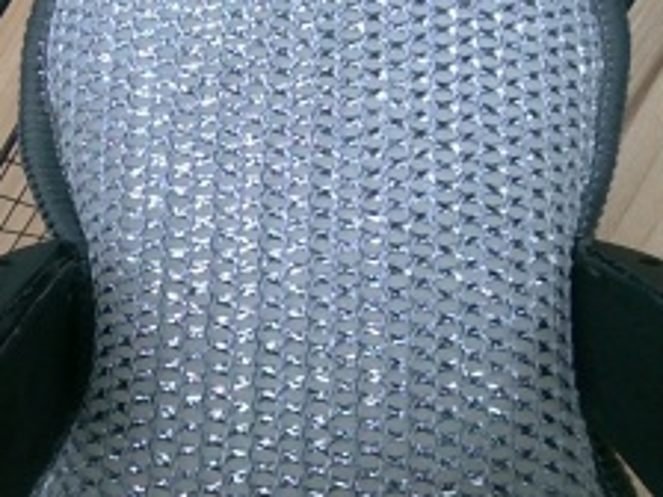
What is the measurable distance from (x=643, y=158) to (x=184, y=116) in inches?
7.61

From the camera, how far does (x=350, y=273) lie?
0.085 meters

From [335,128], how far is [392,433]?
0.041 m

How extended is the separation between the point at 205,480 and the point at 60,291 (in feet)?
0.098

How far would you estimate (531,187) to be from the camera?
0.297ft

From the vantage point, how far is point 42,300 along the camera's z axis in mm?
74

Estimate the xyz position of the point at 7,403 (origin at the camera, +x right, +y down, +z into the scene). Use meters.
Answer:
(-0.035, 0.017, 0.065)

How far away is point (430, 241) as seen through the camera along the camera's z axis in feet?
0.284

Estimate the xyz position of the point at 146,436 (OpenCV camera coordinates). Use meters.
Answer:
(-0.024, 0.024, 0.080)

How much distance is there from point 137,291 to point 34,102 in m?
0.032

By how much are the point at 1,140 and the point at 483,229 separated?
288 mm

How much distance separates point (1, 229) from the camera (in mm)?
290

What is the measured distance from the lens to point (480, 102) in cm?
9.1

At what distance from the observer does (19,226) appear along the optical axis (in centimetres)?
28.8

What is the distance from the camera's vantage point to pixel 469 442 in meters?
0.084

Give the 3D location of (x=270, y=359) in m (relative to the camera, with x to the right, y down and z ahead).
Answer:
(-0.008, 0.014, 0.082)

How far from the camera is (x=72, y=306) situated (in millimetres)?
81

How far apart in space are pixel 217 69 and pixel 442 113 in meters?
0.032
